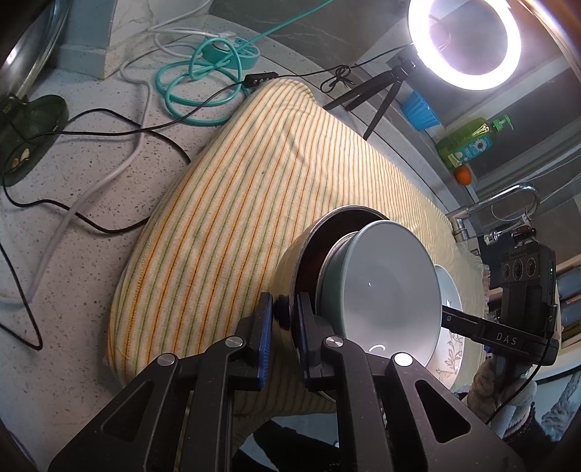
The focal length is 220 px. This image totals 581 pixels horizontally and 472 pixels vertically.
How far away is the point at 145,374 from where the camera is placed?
52mm

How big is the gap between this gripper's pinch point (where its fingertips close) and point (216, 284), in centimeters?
5.6

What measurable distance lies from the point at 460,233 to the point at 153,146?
2.125 feet

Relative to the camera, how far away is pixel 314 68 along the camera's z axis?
14.71 inches

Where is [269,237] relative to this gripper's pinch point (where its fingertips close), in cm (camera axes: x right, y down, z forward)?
(-1.4, -3.8, 6.0)

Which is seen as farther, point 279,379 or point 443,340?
point 443,340

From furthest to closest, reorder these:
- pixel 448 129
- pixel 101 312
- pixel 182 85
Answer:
pixel 448 129 → pixel 182 85 → pixel 101 312

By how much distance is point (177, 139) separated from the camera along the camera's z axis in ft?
0.666

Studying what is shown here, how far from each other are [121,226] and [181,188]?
0.065m

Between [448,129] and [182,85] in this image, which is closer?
[182,85]

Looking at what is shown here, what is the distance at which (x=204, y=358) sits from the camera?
66 millimetres

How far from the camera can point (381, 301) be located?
5.52 inches

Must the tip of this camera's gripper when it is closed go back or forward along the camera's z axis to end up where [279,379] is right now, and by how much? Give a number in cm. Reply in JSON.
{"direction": "forward", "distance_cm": 2.4}

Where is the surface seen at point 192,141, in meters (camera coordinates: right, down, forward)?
(-0.103, -0.109, 0.212)

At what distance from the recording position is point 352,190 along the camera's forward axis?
27.0 cm

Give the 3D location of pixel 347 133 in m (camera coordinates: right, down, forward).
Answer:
(0.100, -0.177, 0.326)

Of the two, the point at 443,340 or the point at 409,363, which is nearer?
the point at 409,363

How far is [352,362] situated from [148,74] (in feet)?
1.245

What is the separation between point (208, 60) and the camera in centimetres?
26.5

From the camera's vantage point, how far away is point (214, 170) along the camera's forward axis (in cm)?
18.1

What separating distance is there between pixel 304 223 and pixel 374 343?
0.422ft

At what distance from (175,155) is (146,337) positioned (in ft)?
0.569

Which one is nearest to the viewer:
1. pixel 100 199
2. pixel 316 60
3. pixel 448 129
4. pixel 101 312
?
pixel 101 312

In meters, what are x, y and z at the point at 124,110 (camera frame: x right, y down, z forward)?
(-0.190, -0.153, 0.175)

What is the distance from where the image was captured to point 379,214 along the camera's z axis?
15.8 centimetres

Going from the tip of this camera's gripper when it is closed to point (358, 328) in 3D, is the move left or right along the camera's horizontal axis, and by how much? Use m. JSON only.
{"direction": "right", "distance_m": 0.045}

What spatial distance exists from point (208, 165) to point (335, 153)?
0.179 meters
